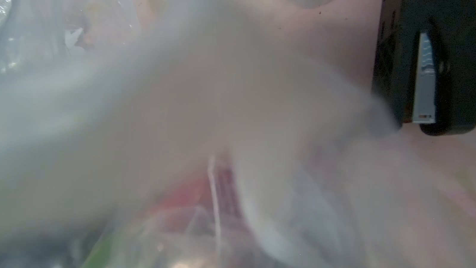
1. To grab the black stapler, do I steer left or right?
right
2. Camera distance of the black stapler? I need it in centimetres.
12.3 centimetres
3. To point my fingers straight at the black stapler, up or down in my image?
up
